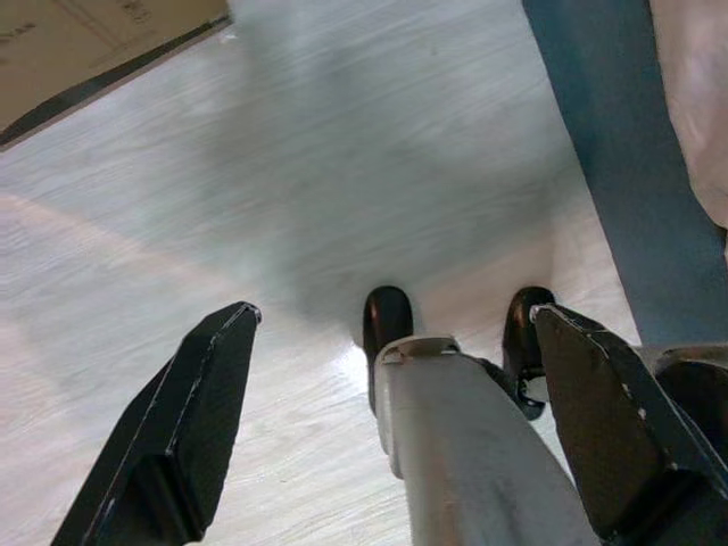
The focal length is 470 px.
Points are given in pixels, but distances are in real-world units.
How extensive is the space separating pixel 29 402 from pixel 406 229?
581mm

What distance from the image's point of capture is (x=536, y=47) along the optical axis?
2.081 feet

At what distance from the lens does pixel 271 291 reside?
649mm

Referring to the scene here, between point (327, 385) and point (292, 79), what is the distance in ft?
1.41

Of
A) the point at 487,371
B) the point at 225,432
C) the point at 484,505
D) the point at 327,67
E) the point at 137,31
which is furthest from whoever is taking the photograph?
the point at 327,67

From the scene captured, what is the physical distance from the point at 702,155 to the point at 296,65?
1.601 feet

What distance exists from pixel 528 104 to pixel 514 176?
0.330 ft

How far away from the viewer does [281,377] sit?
0.66m

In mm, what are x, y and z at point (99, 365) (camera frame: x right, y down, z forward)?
(-376, 133, 646)

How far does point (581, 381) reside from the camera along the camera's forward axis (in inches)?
3.53

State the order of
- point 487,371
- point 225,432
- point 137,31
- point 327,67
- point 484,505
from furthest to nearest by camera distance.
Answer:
point 327,67 > point 137,31 > point 487,371 > point 484,505 > point 225,432

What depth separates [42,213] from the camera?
627 millimetres

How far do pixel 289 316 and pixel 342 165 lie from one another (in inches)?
8.83

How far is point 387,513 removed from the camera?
681 millimetres

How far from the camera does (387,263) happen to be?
2.130 ft

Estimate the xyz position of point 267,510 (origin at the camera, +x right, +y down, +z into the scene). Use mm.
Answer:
(-142, 343, 659)

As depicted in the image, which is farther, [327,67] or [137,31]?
[327,67]

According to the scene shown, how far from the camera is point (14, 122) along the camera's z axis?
569 mm

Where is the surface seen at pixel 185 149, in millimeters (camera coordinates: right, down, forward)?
(-249, -167, 633)

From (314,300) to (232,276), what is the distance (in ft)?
0.39

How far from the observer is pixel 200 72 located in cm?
62.4

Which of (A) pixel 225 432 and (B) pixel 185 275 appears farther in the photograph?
(B) pixel 185 275
